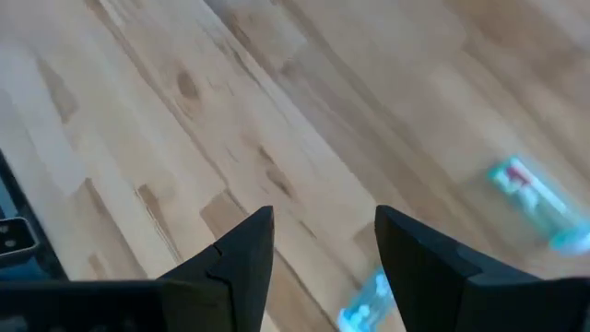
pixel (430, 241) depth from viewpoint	76 mm
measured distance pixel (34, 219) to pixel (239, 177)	270 mm
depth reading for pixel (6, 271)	303 mm
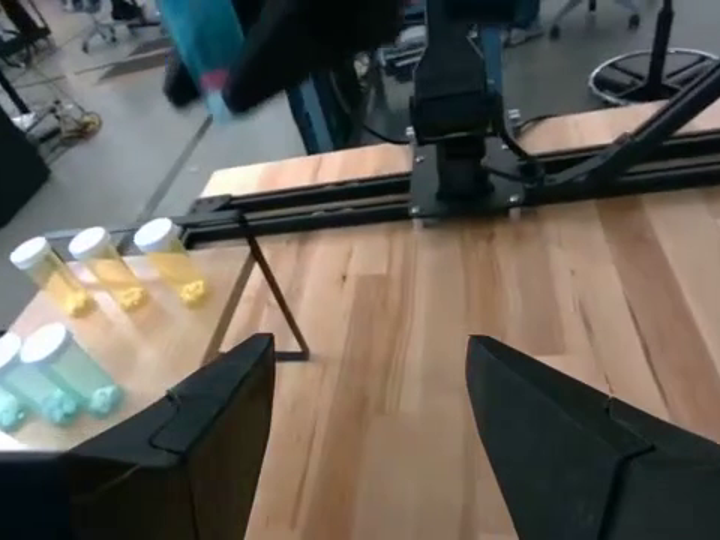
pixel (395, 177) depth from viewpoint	622 mm
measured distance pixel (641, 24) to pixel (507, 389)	3153 mm
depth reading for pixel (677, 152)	531 mm
